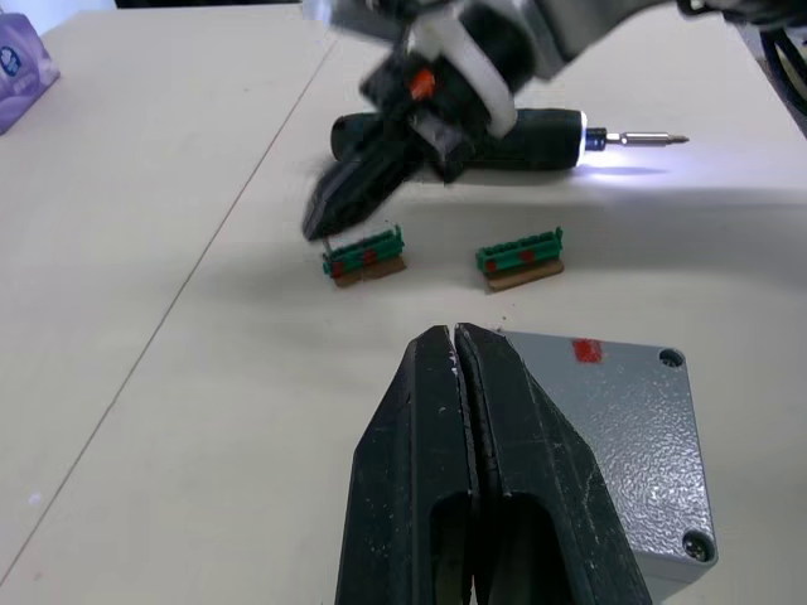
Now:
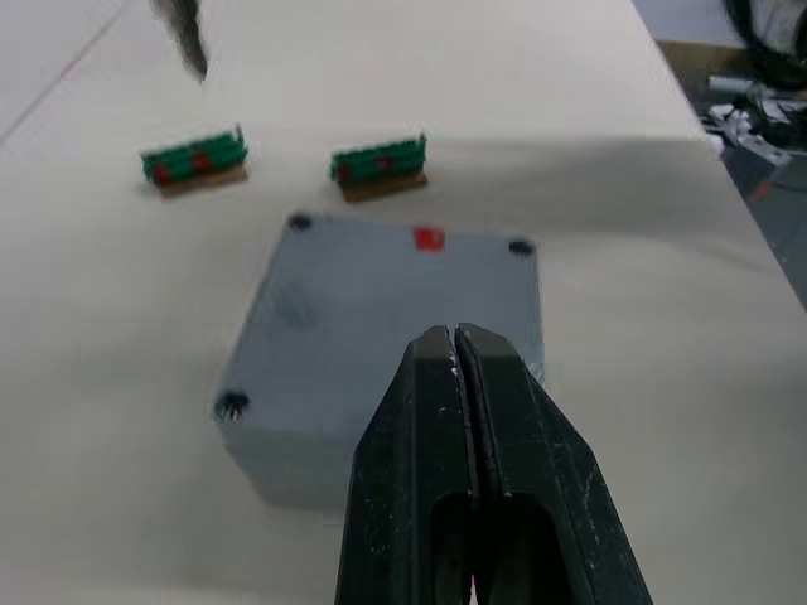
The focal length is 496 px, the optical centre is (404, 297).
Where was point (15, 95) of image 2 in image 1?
[220, 199]
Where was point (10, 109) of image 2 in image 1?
[218, 212]
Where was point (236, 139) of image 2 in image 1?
[396, 236]
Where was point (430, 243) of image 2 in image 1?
[588, 355]
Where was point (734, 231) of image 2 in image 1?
out of view
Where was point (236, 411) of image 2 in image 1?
hidden
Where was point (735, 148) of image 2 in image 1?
out of view
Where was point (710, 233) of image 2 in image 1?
out of view
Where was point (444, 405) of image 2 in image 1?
on the gripper
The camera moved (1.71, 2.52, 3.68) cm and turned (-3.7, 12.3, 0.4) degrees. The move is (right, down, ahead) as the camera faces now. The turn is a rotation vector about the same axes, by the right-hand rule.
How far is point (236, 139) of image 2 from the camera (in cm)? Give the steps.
Match in image 1: (396, 236)
Lens distortion: small
Corrected for the turn = (396, 236) rotated by (3.7, -12.3, -0.4) degrees = (286, 201)
Disparity in y = 201 - 139 = 62 px
Pixels from centre = 201 - 297 = -96 px
Depth = (focal length * move down - pixels from centre * move ahead) / disparity = (496 * 2.52 - (-96) * 3.68) / 62 = (1249.92 - (-353.28)) / 62 = 1603.2 / 62 = 25.9 cm
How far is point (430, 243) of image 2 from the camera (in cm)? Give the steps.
Match in image 1: (588, 355)
Lens distortion: small
Corrected for the turn = (588, 355) rotated by (3.7, -12.3, -0.4) degrees = (474, 320)
Disparity in y = 320 - 243 = 77 px
Pixels from centre = 320 - 297 = 23 px
Depth = (focal length * move down - pixels from centre * move ahead) / disparity = (496 * 2.52 - 23 * 3.68) / 77 = (1249.92 - 84.64) / 77 = 1165.28 / 77 = 15.1 cm
